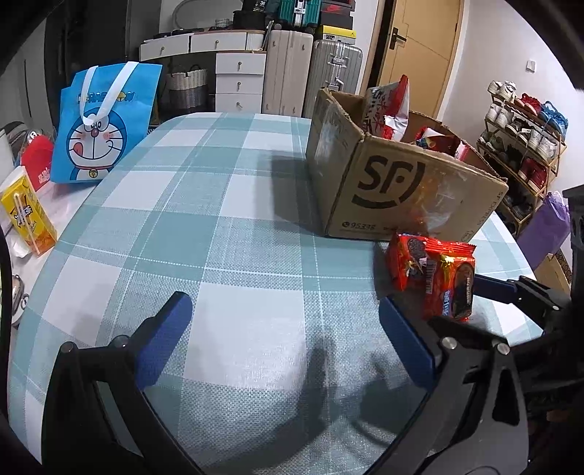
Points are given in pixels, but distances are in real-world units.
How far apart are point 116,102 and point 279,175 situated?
1.196ft

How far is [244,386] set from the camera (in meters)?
0.114

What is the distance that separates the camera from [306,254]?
0.197 metres

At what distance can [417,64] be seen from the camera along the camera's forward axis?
1.523 m

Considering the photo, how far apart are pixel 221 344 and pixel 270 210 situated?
143 millimetres

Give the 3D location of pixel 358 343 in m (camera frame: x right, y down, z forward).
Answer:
(0.053, 0.082, 0.142)

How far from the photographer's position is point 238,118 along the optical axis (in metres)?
0.434

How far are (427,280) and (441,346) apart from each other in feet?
0.356

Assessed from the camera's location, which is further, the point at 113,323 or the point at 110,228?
the point at 110,228

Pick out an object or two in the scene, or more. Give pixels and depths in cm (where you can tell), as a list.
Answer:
- yellow drink carton [27,216]
- box [394,190]: 16.6 cm
- blue Doraemon bag [98,124]
- shoe rack [522,145]

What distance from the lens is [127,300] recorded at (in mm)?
138

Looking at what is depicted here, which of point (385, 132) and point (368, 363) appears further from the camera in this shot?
point (385, 132)

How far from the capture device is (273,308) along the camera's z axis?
15.7cm

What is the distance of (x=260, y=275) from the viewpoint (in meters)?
0.176

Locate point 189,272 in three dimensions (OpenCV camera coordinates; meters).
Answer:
(-0.077, 0.034, 0.168)

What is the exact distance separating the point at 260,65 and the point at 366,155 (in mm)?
1638

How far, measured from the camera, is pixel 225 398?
0.107 metres

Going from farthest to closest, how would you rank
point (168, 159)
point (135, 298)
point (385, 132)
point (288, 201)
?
1. point (168, 159)
2. point (288, 201)
3. point (385, 132)
4. point (135, 298)
